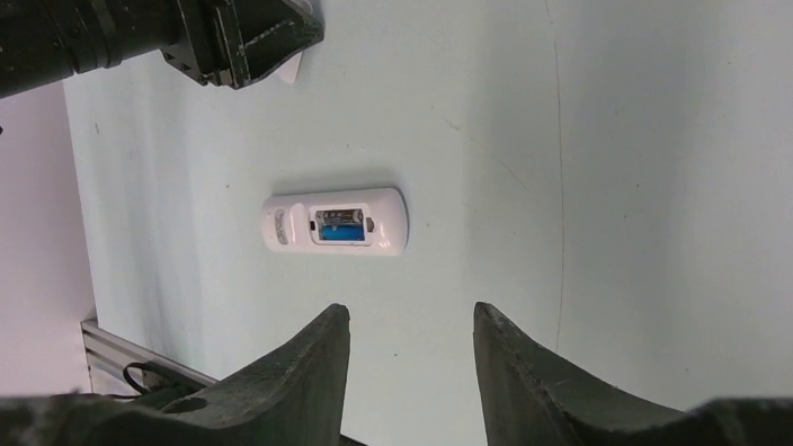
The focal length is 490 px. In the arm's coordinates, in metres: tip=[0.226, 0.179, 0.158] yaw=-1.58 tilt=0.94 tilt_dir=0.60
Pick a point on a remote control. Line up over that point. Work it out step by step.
Remote control: pixel (335, 223)
Spot straight below the gripper: (578, 254)
Error right in the picture ≈ -0.162 m
Error up in the picture ≈ 0.010 m
Picture right, in the arm's axes = (cos(yaw), sin(yaw)) = (cos(-1.58), sin(-1.58)) = (-0.009, -1.000)
Picture up, in the arm's axes = (-sin(yaw), cos(yaw)) = (1.000, -0.009)
Move = error right · picture right + error up · picture up = -0.162 · (-0.009, -1.000) + 0.010 · (1.000, -0.009) = (0.011, 0.162) m
Target = tip + move = (0.226, 0.179) + (0.011, 0.162) = (0.237, 0.341) m
Distance to move = √(0.011² + 0.162²) = 0.162 m
Lined up already (within 0.02 m)? 0.162 ≥ 0.02, so no
